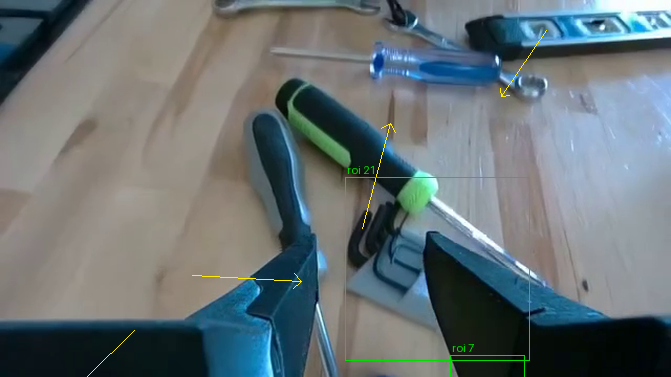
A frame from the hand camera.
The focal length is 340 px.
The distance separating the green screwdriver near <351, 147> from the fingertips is 9.2 cm.
